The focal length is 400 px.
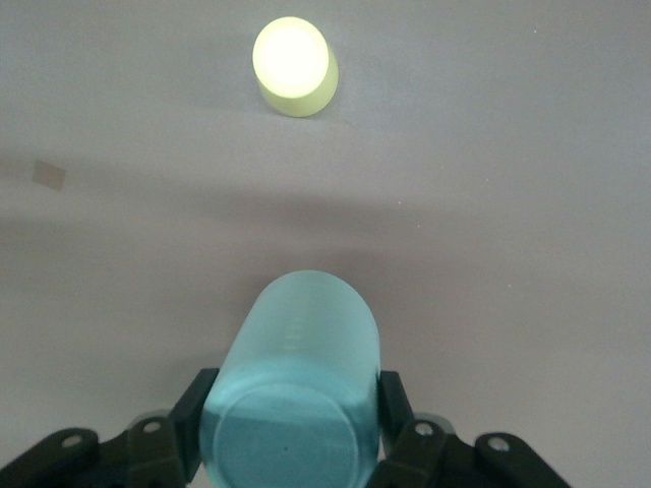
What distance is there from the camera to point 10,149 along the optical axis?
1.262 feet

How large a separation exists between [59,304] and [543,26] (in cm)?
56.5

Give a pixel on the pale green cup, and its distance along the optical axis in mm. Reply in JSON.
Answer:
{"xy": [295, 391], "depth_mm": 113}

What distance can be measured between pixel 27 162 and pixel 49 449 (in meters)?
0.39

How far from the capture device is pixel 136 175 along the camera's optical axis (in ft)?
1.29

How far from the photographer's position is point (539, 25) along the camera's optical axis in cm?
35.8

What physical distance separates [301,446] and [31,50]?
1.426 feet

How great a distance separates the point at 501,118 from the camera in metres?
0.38

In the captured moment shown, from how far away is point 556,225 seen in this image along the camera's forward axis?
1.339ft

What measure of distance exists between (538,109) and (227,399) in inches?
15.47

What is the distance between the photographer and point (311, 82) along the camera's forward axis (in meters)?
0.29

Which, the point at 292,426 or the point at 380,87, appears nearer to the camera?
the point at 292,426

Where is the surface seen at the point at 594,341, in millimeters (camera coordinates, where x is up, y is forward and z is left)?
(-109, 445, -304)

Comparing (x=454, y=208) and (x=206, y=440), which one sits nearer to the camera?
(x=206, y=440)

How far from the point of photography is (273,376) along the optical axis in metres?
0.11

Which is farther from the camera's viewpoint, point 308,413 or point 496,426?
point 496,426

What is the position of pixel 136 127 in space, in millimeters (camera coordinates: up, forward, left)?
(115, 380, 186)

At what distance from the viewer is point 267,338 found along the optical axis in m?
0.13
